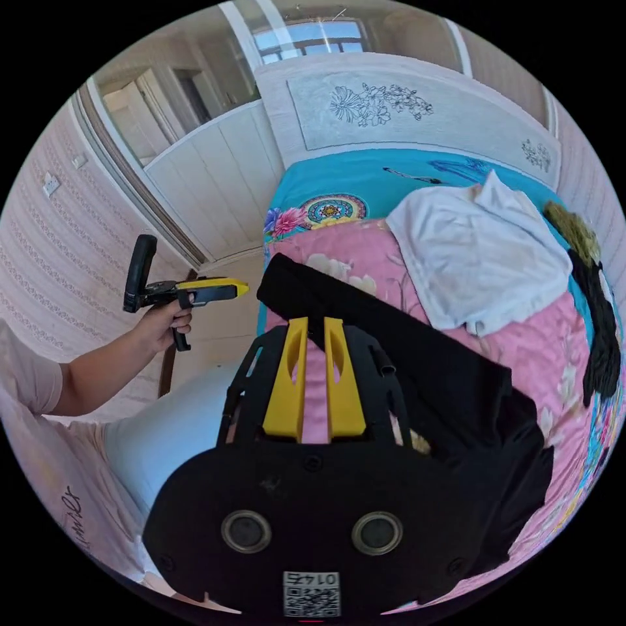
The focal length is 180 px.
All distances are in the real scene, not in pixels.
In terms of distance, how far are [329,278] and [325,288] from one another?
0.067 feet

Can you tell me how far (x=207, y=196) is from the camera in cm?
79.6

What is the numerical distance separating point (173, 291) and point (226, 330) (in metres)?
0.93

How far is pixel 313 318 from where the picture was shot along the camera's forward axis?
285 mm

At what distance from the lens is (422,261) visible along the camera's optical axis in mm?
265

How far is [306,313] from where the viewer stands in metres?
0.29

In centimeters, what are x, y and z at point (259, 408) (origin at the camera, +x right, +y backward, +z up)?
(-2.1, -6.4, -3.5)

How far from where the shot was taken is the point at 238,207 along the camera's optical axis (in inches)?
35.48

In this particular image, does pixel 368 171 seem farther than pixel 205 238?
No

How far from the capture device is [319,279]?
0.998 feet

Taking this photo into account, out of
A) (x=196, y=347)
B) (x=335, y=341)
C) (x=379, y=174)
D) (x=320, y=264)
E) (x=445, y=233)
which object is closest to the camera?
(x=335, y=341)

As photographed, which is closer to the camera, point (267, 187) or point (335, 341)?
point (335, 341)

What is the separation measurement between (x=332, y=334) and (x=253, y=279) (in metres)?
1.18

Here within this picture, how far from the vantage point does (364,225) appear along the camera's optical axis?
351mm

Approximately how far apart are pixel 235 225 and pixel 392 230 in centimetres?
106.6

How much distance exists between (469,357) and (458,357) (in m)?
0.02

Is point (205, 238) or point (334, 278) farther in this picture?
point (205, 238)

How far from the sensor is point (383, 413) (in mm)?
61

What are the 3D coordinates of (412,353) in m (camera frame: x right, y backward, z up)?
(0.130, -0.218, -0.045)

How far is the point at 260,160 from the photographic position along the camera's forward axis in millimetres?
656

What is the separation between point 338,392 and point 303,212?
0.48 m

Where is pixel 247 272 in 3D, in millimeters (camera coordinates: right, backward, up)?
(-469, -1219, 329)

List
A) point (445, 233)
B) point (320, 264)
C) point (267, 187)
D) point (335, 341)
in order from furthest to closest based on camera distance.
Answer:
point (267, 187) > point (320, 264) > point (445, 233) > point (335, 341)
